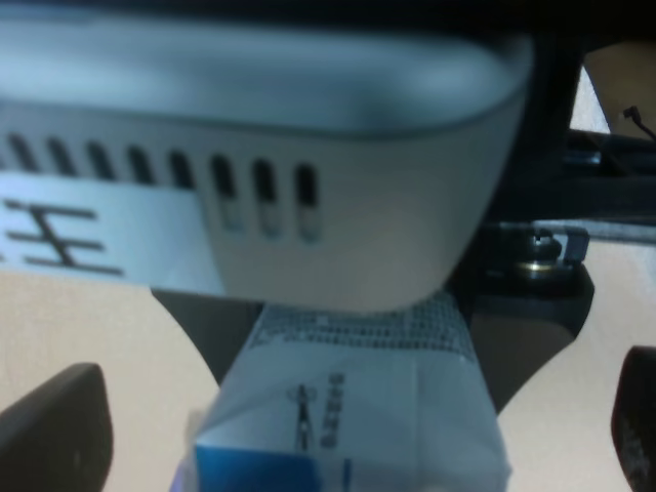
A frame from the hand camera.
Q: Estimate how far from the lens the surface at <612, 278> is. Give it in centimetres.
A: 32.6 cm
Q: Estimate the real-world distance between the surface at <612, 278> and the surface at <183, 364>. Give it in centimetres.
A: 22.8 cm
Q: what is distance of the surface at <205, 391> to the camera
Give it in centimetres.
A: 32.7 cm
